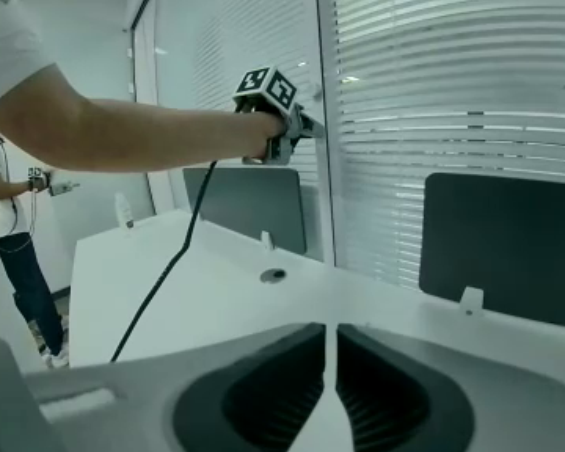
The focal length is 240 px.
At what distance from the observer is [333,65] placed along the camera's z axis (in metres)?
0.435

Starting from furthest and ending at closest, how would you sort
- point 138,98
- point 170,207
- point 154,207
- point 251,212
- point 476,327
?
1. point 154,207
2. point 138,98
3. point 170,207
4. point 251,212
5. point 476,327

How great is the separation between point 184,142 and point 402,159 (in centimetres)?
36.8

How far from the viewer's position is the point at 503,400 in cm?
17.2

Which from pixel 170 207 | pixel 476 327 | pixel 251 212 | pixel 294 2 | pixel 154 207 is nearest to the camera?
pixel 476 327

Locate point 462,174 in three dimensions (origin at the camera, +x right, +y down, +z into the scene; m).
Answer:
(0.272, -0.076, 0.290)

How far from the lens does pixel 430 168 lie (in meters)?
0.358

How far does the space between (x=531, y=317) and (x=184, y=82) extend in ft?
4.619

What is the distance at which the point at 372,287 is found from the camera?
48.1cm

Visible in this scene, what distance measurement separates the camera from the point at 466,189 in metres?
0.290

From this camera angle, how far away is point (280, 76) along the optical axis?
349 mm

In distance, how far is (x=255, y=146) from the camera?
0.370m

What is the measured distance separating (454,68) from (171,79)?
1.296 metres

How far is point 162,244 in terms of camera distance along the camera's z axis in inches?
35.85

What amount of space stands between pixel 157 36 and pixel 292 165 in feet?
4.583

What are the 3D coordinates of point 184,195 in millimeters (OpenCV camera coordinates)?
(-554, -165, 1314)

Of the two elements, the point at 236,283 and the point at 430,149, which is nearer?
the point at 430,149

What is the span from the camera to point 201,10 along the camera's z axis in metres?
0.749

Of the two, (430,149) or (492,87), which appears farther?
(430,149)

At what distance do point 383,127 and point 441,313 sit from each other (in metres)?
0.372

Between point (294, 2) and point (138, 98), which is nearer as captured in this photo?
point (294, 2)

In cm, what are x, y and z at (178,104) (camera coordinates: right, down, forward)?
(-54.4, -59.5, 108.8)

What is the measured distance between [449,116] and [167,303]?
707mm
